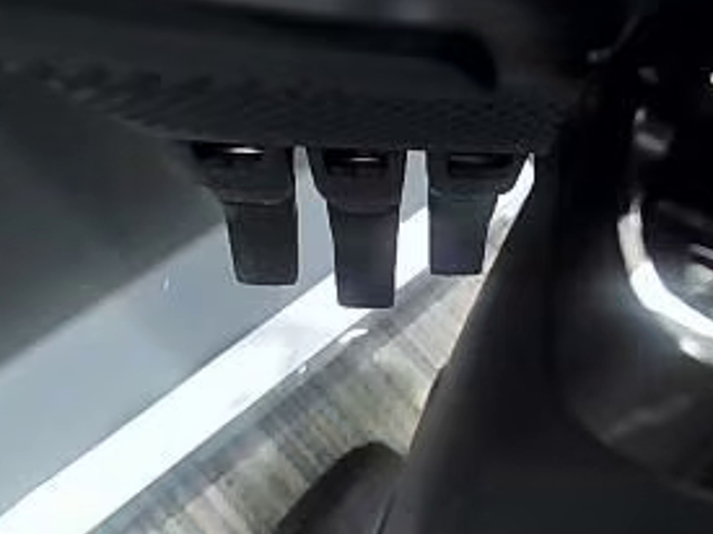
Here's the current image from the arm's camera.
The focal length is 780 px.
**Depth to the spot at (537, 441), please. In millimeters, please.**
About 72 mm

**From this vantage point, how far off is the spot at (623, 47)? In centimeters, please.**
About 6.6 cm

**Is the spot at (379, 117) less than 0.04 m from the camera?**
No

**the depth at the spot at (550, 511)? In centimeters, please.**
About 7.5 cm

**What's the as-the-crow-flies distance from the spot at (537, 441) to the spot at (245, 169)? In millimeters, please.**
About 62 mm

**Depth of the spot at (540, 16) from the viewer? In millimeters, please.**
About 64 mm

